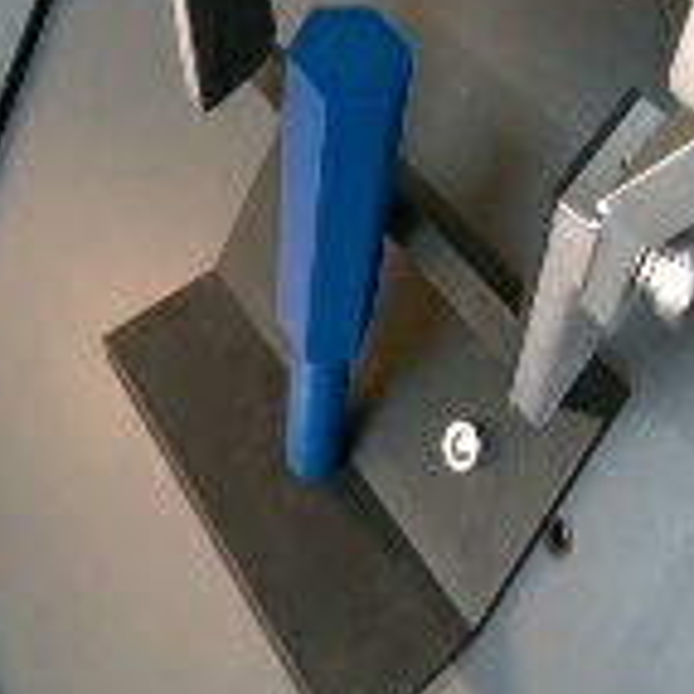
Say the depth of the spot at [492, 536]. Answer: approx. 186 mm
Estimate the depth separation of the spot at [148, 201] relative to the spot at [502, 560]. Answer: approx. 95 mm
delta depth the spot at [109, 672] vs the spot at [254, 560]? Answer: approx. 78 mm
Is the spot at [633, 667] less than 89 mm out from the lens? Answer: no
